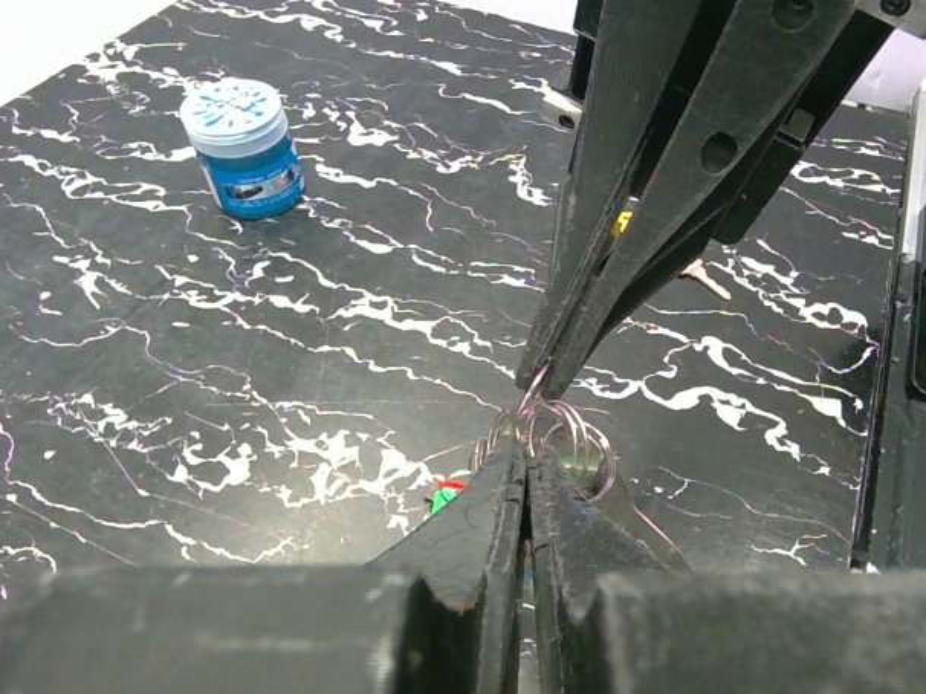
| width across the blue tin | 6.2 centimeters |
| length of the blue tin | 9.4 centimeters |
